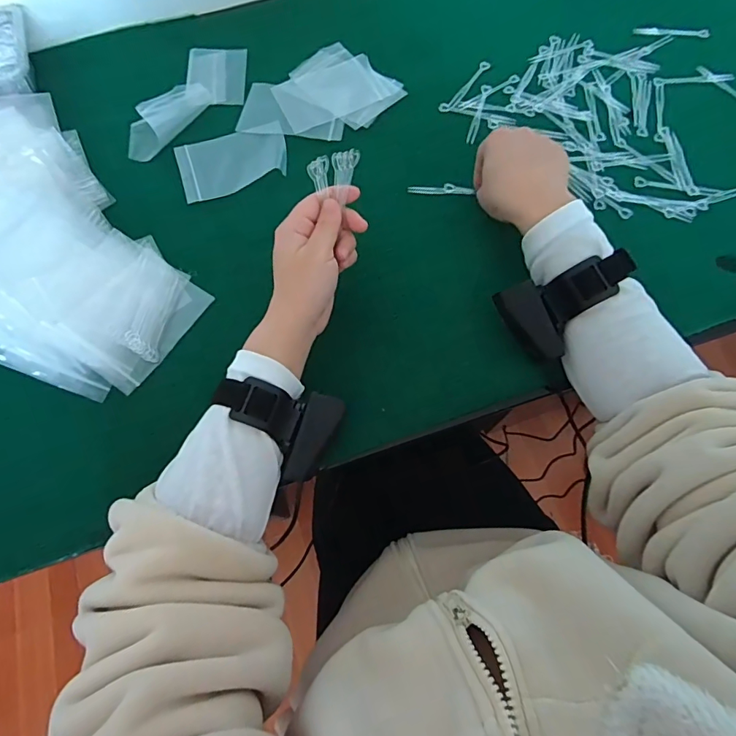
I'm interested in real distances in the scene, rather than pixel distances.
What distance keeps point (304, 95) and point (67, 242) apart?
11.93 inches

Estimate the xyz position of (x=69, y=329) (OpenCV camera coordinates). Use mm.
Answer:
(-255, -33, 379)

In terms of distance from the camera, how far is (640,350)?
0.339 m

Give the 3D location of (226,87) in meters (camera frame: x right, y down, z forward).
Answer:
(-0.166, -0.329, 0.522)

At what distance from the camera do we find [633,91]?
0.506 metres

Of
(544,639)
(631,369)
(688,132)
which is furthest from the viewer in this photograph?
(688,132)

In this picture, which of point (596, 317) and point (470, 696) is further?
point (596, 317)

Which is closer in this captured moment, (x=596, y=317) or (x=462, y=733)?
(x=462, y=733)

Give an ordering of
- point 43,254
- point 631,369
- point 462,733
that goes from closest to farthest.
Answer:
point 462,733 < point 631,369 < point 43,254

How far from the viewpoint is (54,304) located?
375 millimetres

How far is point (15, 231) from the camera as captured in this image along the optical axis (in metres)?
0.379

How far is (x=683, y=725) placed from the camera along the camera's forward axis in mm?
126

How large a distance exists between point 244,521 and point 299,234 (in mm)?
222

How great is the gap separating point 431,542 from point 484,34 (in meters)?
0.767

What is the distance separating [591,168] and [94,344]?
514 millimetres

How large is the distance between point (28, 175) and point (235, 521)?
36.5 centimetres

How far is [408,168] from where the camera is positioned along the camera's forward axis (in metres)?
0.475

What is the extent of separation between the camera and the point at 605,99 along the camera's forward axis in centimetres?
50.3

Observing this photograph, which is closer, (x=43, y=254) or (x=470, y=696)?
(x=470, y=696)

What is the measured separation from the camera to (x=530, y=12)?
67.5 centimetres

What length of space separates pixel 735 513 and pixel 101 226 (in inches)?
20.93

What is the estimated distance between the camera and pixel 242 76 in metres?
0.529

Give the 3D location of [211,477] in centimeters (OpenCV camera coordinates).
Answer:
(-10.9, 7.6, 31.2)
